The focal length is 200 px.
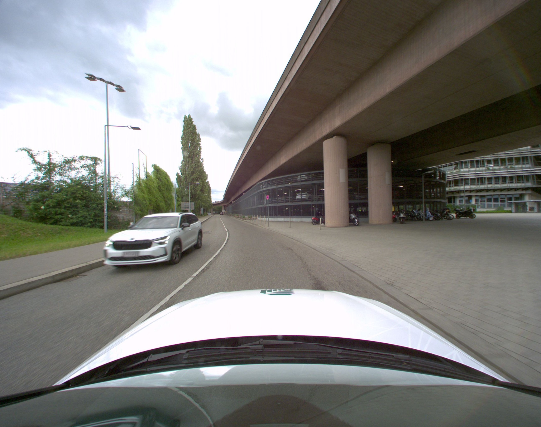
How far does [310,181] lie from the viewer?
26.2m

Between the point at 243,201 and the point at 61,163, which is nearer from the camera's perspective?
the point at 61,163

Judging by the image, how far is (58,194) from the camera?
14.8 m

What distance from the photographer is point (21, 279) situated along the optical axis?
14.9 ft

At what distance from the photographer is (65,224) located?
569 inches

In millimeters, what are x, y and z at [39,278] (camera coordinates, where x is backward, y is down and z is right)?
(-4767, 1530, -5533)

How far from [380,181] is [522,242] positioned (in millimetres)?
12101

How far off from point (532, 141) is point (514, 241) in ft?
71.9

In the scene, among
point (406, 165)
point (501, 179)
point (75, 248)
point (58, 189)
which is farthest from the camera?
point (501, 179)

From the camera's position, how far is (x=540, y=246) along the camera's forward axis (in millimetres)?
6025

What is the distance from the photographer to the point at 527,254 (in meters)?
5.29

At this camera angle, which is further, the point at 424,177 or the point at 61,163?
the point at 424,177

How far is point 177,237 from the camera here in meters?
6.65

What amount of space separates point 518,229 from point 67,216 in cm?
2779

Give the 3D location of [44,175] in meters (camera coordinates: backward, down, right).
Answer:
(-14.84, -2.66, -16.85)

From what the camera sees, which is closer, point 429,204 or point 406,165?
point 429,204

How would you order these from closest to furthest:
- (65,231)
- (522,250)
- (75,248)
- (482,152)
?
(522,250) < (75,248) < (65,231) < (482,152)

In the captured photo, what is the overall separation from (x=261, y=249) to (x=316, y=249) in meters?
2.17

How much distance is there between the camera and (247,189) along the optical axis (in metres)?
56.1

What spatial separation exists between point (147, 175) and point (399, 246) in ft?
83.3

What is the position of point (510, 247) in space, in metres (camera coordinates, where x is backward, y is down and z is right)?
(-6.15, 1.06, 7.18)

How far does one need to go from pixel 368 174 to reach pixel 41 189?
86.2 feet

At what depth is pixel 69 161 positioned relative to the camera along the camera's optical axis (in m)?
15.7
